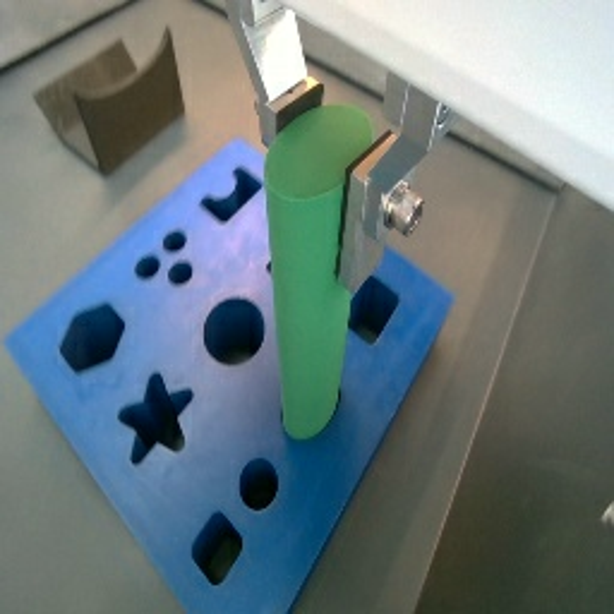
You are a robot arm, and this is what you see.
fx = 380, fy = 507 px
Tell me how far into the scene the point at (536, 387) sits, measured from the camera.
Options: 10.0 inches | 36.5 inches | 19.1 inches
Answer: 10.0 inches
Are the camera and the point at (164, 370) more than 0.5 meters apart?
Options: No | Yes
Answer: No
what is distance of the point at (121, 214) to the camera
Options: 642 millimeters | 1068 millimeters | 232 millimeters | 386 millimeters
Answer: 386 millimeters
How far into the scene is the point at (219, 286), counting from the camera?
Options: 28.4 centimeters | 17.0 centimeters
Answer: 28.4 centimeters
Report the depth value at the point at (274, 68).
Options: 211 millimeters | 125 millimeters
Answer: 125 millimeters
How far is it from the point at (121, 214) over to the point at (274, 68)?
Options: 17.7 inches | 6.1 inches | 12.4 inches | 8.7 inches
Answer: 12.4 inches
